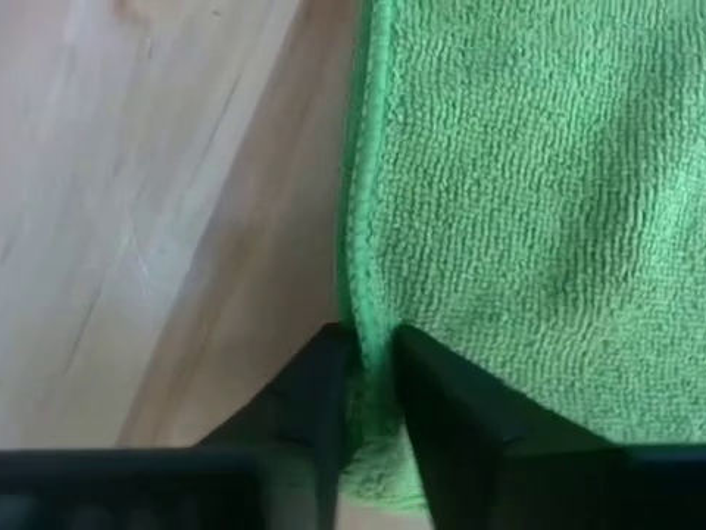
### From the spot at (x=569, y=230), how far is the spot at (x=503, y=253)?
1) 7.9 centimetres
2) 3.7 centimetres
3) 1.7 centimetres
3)

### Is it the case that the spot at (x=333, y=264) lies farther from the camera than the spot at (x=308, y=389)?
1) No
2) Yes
2)

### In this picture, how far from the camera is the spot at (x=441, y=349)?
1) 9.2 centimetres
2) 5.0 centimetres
1)

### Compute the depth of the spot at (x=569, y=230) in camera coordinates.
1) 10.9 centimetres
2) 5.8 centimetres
1)

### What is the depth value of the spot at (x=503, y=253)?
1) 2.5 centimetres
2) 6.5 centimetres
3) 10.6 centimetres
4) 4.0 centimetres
3)

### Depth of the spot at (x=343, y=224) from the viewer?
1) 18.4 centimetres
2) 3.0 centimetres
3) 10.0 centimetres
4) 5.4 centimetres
3)

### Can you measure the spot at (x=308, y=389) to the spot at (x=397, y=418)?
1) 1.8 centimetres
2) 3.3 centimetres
2)

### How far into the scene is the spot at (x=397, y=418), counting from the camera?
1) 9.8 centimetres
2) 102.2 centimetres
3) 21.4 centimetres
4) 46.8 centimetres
1)

